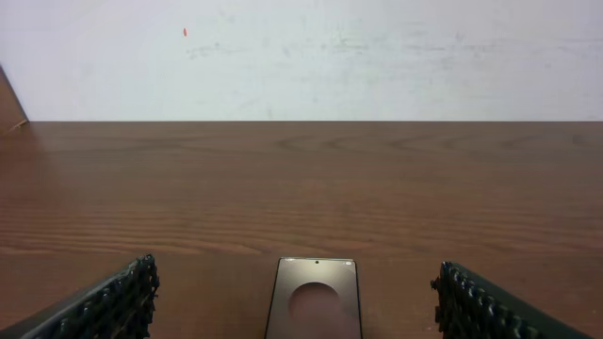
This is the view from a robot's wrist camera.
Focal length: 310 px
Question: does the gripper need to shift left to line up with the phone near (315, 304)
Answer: no

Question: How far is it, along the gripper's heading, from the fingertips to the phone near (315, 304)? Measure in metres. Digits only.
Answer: 0.118

